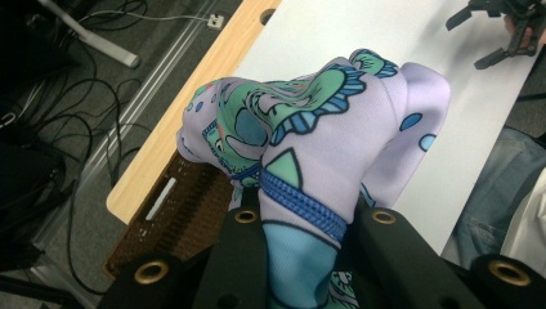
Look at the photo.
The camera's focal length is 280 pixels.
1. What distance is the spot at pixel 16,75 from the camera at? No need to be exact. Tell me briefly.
About 132 cm.
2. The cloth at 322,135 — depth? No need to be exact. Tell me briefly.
Roughly 7 cm from the viewpoint.
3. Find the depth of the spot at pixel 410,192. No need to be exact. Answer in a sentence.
It's about 50 cm away.
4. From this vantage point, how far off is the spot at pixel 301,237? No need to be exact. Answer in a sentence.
I'd estimate 7 cm.
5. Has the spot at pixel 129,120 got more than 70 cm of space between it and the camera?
Yes.
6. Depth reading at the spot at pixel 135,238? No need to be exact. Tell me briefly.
About 45 cm.
